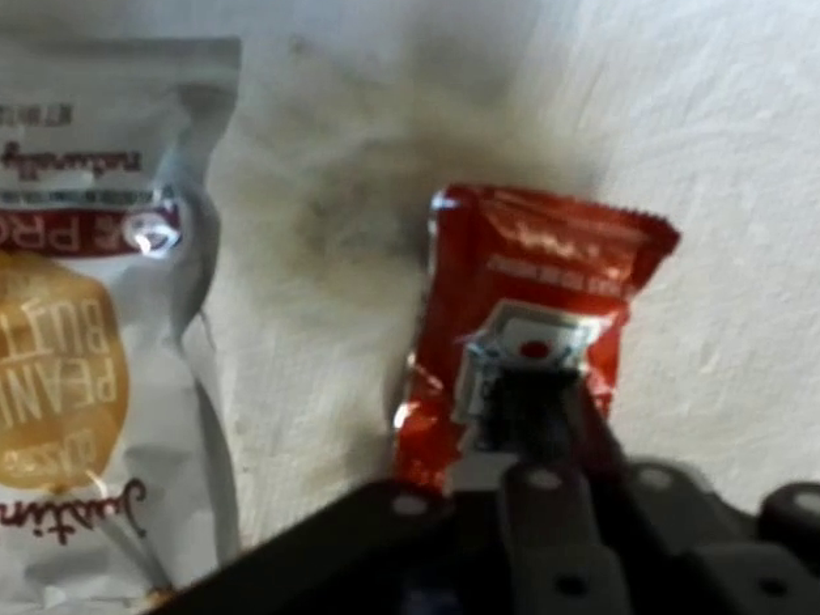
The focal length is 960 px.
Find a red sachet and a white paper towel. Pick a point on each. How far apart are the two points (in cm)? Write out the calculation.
Red sachet: pixel (547, 259), depth ≈ 14.8 cm
White paper towel: pixel (616, 37), depth ≈ 14.5 cm
Gap in the image plane ≈ 3.5 cm
Depth gap = 14.8 - 14.5 = 0.3 cm
Total distance = √(gap in the image plane² + depth gap²) = √(3.5² + 0.3²) = 3.5 cm
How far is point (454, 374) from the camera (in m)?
0.159
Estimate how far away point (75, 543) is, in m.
0.169
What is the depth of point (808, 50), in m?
0.146
